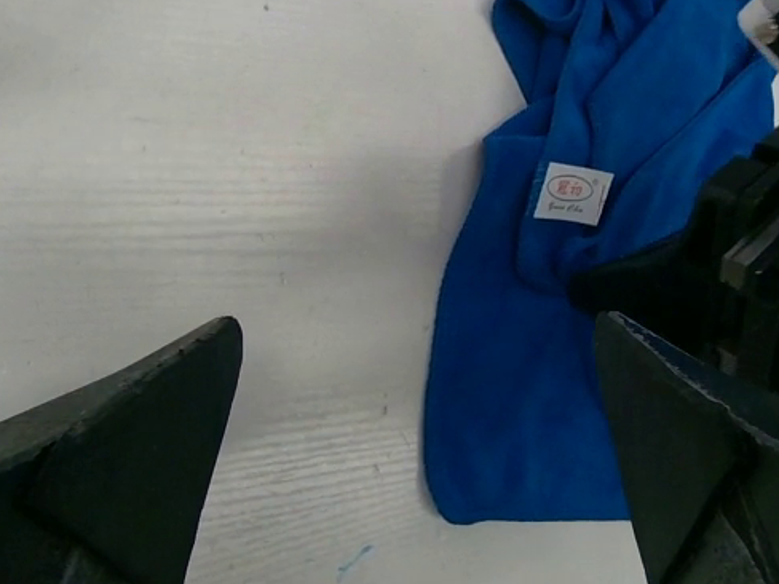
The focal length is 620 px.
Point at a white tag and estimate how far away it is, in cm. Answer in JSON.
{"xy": [575, 192], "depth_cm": 27.5}
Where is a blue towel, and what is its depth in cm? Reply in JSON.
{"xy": [636, 67], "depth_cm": 29.7}
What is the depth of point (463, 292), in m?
0.258
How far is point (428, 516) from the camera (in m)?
0.240
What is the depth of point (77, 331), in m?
0.187
